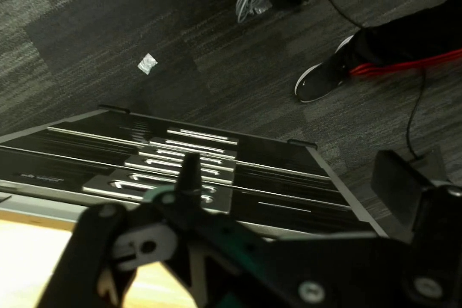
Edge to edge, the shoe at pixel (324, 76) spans 12.0 cm.
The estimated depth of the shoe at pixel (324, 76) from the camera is 118.4 cm.
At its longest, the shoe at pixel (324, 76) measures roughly 18.8 cm.
